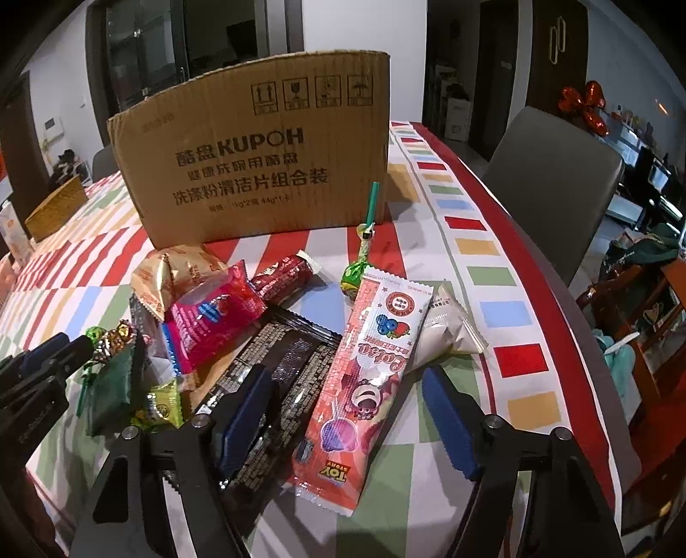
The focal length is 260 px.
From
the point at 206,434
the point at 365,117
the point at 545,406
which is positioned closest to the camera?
the point at 206,434

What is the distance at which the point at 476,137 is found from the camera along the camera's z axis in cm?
259.5

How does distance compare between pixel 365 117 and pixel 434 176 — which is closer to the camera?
pixel 365 117

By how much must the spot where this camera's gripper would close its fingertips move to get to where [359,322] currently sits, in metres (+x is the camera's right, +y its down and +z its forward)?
(0.005, -0.023, 0.001)

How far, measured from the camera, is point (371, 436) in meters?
0.10

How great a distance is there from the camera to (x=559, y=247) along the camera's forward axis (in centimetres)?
45.3

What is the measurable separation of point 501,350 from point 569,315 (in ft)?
0.28

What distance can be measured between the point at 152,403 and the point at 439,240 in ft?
0.81

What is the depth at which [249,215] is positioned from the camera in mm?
207

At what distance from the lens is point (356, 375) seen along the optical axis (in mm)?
118

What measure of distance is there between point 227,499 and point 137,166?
9.51 inches

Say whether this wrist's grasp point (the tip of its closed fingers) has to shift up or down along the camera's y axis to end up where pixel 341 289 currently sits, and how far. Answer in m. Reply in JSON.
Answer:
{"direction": "up", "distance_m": 0.040}

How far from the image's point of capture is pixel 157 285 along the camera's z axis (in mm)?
151

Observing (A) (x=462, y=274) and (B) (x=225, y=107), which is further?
(A) (x=462, y=274)

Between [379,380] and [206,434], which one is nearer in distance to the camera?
[206,434]

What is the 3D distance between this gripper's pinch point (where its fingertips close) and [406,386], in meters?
0.04

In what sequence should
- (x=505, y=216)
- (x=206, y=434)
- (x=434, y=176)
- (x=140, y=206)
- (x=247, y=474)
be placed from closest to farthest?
1. (x=206, y=434)
2. (x=247, y=474)
3. (x=140, y=206)
4. (x=505, y=216)
5. (x=434, y=176)

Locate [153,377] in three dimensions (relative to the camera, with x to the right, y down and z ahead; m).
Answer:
(-0.118, 0.050, 0.124)

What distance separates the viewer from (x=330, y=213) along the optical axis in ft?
0.71

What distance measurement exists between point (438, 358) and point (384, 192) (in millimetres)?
137

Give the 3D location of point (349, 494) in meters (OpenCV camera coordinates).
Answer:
(0.001, 0.091, 0.097)

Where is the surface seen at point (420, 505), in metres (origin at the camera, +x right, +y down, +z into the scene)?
(0.035, 0.100, 0.093)

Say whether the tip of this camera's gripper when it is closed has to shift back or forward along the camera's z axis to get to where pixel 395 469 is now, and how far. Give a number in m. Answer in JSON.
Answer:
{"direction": "back", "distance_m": 0.022}

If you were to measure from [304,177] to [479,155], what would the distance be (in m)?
3.24

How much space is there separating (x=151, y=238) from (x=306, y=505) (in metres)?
0.26

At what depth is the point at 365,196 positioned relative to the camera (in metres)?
0.20

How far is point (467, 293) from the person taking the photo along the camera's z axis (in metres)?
0.18
